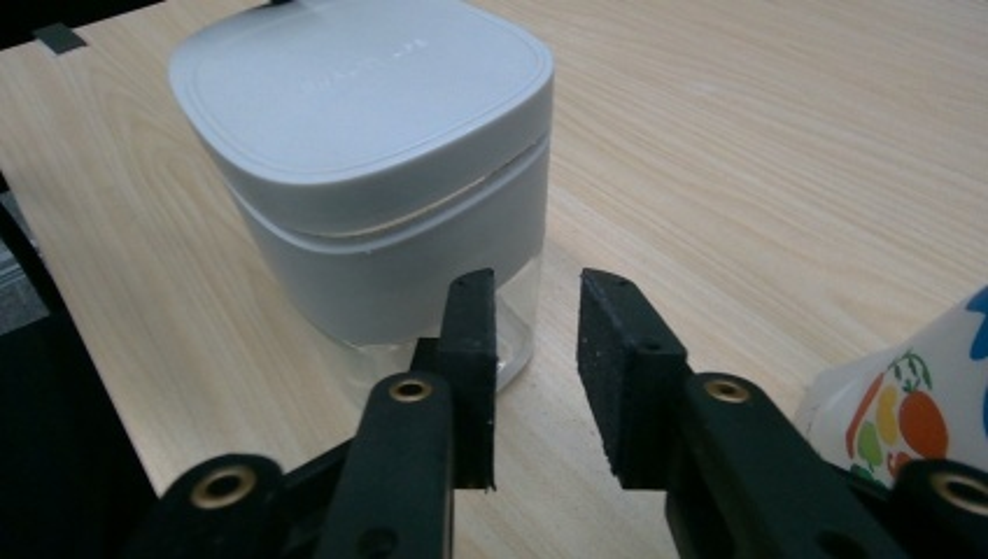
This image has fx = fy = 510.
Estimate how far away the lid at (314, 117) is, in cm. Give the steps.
Physical size ≈ 7.6 cm
Edge pixels: (189, 117), (548, 117)
Apparent size = 548 − 189 = 359 px
Depth = focal length × physical size ÷ apparent size = 510 × 7.6 ÷ 359 = 10.8 cm
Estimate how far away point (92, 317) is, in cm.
21.1
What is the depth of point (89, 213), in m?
0.251
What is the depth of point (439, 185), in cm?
10.1
